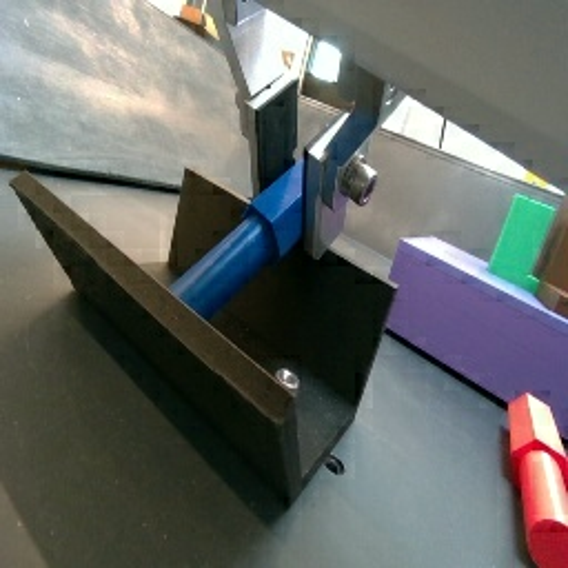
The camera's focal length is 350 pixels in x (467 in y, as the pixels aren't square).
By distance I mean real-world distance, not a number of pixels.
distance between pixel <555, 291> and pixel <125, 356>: 28 cm
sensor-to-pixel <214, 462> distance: 10 cm
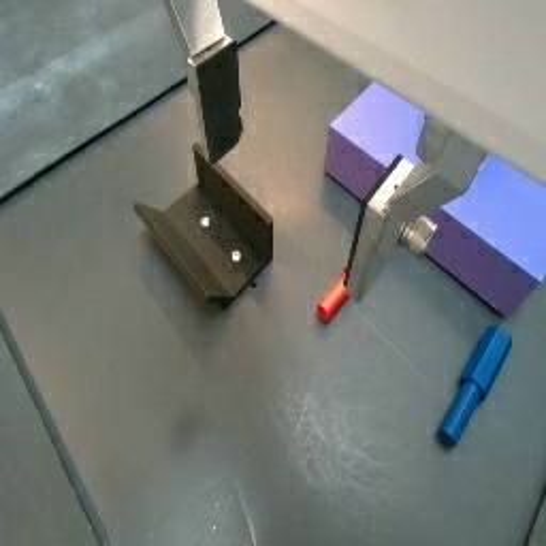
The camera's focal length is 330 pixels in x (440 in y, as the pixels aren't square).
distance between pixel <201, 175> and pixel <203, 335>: 14 cm
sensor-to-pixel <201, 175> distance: 38 cm
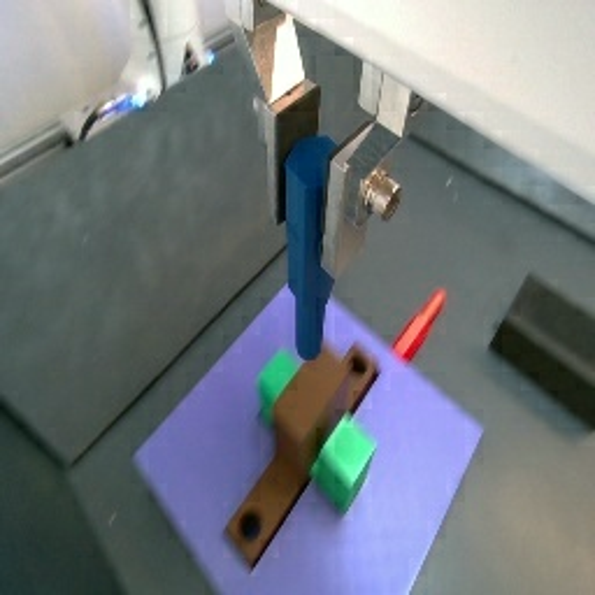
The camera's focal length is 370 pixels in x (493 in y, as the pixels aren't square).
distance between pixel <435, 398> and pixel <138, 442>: 31 cm
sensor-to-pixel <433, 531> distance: 30 cm
